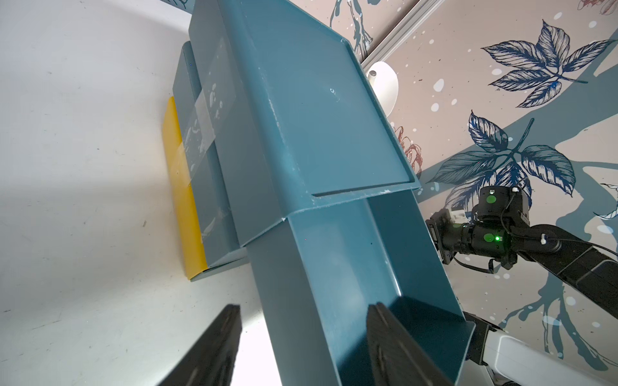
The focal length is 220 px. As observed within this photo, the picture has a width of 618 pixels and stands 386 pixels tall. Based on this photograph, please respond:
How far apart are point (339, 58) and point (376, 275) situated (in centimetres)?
24.8

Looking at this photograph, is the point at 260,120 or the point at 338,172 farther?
the point at 338,172

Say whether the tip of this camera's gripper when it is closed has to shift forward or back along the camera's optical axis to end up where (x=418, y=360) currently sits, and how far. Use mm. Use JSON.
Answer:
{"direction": "back", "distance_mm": 32}

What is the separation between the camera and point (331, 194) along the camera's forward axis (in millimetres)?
137

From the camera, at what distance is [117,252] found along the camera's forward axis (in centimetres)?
23.4

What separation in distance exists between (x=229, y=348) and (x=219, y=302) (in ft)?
0.733

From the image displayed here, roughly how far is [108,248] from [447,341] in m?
0.364

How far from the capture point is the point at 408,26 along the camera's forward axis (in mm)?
722

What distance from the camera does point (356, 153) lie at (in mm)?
184

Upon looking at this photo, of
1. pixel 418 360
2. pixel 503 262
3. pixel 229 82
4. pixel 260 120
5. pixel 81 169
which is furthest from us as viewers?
pixel 503 262

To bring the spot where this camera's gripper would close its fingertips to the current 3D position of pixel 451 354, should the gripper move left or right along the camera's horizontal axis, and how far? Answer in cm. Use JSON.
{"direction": "right", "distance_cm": 13.5}

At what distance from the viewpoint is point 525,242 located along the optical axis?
0.345 metres

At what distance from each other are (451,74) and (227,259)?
78.9cm

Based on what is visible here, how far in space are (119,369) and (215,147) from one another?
8.49 inches

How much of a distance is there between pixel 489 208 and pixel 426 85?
18.21 inches

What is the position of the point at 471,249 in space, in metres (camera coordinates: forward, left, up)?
(0.415, -0.318, -0.110)

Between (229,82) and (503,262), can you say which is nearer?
(229,82)

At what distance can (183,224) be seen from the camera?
0.254 metres

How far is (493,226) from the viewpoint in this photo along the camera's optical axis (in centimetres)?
40.1

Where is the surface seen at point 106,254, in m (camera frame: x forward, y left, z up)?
(0.227, 0.210, -0.065)

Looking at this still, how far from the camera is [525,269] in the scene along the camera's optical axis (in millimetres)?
567

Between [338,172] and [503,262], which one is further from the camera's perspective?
[503,262]

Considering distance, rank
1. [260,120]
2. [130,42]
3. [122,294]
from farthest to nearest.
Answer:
1. [130,42]
2. [122,294]
3. [260,120]

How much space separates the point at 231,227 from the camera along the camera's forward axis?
0.547 ft

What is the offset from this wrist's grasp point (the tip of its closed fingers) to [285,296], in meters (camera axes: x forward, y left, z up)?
(0.036, 0.012, -0.010)

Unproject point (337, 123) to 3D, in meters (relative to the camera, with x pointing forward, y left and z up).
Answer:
(0.185, -0.028, 0.052)

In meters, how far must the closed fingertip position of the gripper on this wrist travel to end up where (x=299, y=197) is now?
0.052
